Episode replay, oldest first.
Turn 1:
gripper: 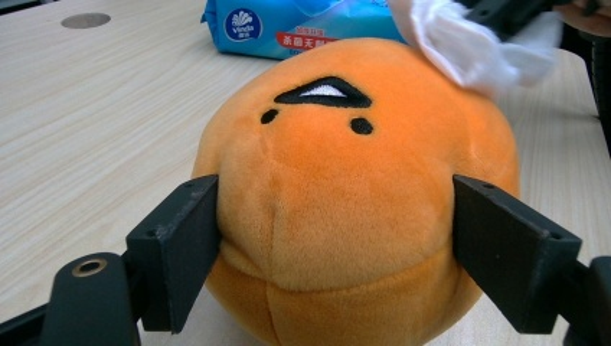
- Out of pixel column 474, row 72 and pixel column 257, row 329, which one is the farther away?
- Measured from the camera, the farther of pixel column 474, row 72 and pixel column 257, row 329 is pixel column 474, row 72.
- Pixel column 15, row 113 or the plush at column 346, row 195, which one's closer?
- Of pixel column 15, row 113 and the plush at column 346, row 195, the one nearer the lens is the plush at column 346, row 195.
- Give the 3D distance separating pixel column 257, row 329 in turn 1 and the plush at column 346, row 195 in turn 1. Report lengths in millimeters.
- The actual distance between pixel column 257, row 329 in turn 1 and the plush at column 346, row 195 in turn 1 is close to 44 millimeters.
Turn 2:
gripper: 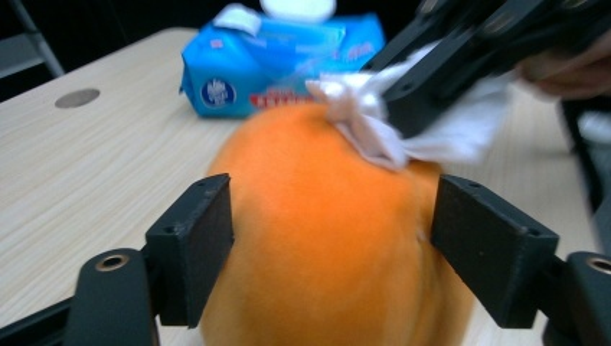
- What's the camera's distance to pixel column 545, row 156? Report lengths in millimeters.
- The image puts pixel column 545, row 156 at a depth of 258 millimeters.
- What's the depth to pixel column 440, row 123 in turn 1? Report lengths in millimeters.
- Looking through the camera, pixel column 440, row 123 in turn 1 is about 87 millimeters away.
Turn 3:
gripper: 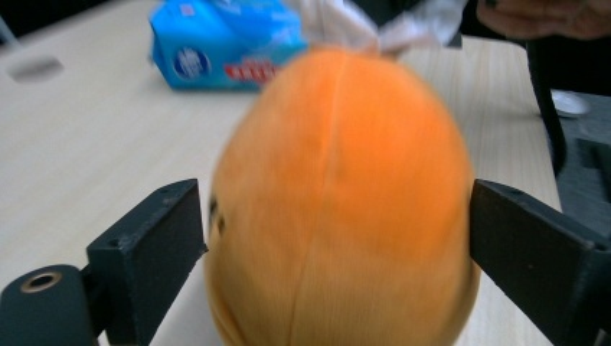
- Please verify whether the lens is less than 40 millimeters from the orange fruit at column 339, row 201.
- No.
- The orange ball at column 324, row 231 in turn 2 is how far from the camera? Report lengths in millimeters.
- The scene depth at the orange ball at column 324, row 231 in turn 2 is 85 millimeters.
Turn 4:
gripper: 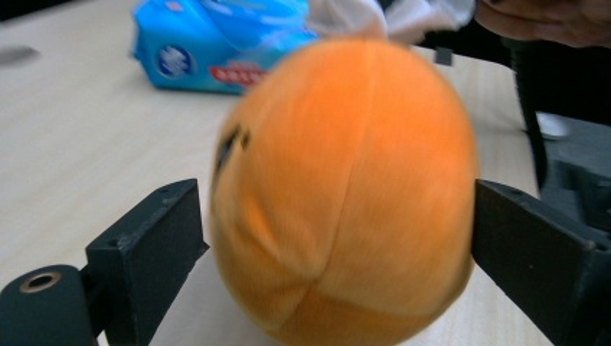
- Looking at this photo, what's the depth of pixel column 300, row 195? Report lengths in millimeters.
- The depth of pixel column 300, row 195 is 71 millimeters.
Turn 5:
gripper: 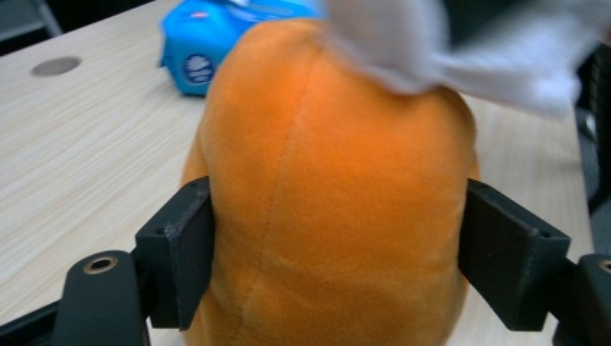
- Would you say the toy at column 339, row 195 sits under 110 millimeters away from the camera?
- Yes.
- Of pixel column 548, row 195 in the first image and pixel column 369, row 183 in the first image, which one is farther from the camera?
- Comparing pixel column 369, row 183 in the first image with pixel column 548, row 195 in the first image, the object at greater depth is pixel column 548, row 195 in the first image.
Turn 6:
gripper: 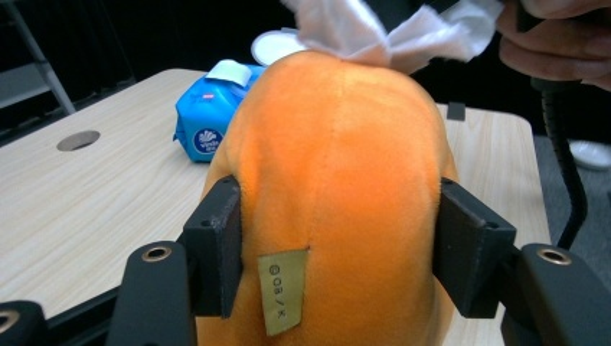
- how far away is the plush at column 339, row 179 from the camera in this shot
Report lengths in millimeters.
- The plush at column 339, row 179 is at a depth of 76 millimeters.
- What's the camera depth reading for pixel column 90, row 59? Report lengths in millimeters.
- Pixel column 90, row 59 appears at a camera distance of 1854 millimeters.
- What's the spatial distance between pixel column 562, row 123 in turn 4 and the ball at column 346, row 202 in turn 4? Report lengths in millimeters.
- Pixel column 562, row 123 in turn 4 and the ball at column 346, row 202 in turn 4 are 1763 millimeters apart.
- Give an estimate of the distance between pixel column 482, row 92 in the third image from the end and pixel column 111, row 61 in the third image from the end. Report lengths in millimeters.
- Pixel column 482, row 92 in the third image from the end and pixel column 111, row 61 in the third image from the end are 398 millimeters apart.
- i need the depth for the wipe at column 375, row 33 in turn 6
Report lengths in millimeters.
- Along the camera's viewing axis, the wipe at column 375, row 33 in turn 6 is 103 millimeters out.
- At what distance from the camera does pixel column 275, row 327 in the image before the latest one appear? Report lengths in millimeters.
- Looking through the camera, pixel column 275, row 327 in the image before the latest one is about 70 millimeters away.
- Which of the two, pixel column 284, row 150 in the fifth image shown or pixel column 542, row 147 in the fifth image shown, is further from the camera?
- Comparing pixel column 284, row 150 in the fifth image shown with pixel column 542, row 147 in the fifth image shown, the object at greater depth is pixel column 542, row 147 in the fifth image shown.
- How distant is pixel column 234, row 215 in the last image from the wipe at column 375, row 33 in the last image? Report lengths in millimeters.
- The wipe at column 375, row 33 in the last image and pixel column 234, row 215 in the last image sit about 74 millimeters from each other.
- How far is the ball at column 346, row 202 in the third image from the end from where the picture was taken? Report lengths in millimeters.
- From the lens, the ball at column 346, row 202 in the third image from the end is about 69 millimeters away.
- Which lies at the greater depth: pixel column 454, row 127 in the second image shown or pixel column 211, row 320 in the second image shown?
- Seen from the camera, of pixel column 454, row 127 in the second image shown and pixel column 211, row 320 in the second image shown the further one is pixel column 454, row 127 in the second image shown.
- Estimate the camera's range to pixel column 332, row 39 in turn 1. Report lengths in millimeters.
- The scene depth at pixel column 332, row 39 in turn 1 is 276 millimeters.
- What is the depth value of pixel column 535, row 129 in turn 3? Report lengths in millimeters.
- Along the camera's viewing axis, pixel column 535, row 129 in turn 3 is 263 millimeters out.
